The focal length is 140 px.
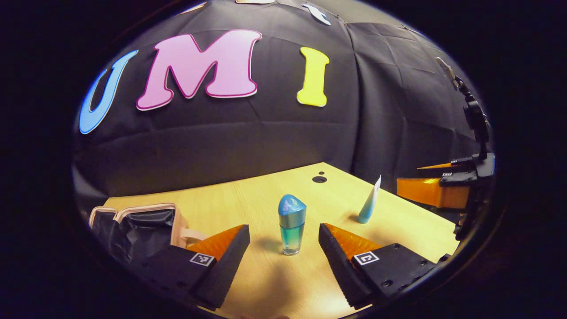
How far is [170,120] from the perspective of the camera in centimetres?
28.3

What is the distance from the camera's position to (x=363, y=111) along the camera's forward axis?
63.4cm

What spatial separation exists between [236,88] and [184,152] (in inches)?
10.30

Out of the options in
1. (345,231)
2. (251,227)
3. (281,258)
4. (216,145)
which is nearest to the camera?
(345,231)

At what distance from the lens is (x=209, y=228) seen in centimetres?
26.9

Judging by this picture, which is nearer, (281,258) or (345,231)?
(345,231)

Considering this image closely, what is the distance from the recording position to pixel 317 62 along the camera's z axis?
41.9cm

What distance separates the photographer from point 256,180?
0.501 m

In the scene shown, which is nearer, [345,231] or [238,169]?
[345,231]

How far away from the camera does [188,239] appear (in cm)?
19.9

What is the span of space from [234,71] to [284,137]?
301 mm

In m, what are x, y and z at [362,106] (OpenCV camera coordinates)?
(0.432, -0.338, 0.630)

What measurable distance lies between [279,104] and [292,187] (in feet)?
1.023

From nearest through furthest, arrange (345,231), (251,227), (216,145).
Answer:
1. (345,231)
2. (251,227)
3. (216,145)

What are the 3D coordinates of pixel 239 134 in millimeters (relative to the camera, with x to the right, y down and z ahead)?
(-132, -93, 414)

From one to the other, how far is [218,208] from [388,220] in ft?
1.515

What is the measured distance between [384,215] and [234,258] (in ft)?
1.256

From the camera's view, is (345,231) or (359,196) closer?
(345,231)

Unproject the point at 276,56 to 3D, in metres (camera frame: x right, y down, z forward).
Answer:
(-0.022, -0.395, 0.343)

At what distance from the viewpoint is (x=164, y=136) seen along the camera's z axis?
292mm

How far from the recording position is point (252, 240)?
0.249 m

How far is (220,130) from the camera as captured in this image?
380mm

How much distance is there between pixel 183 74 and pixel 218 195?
16.70 inches
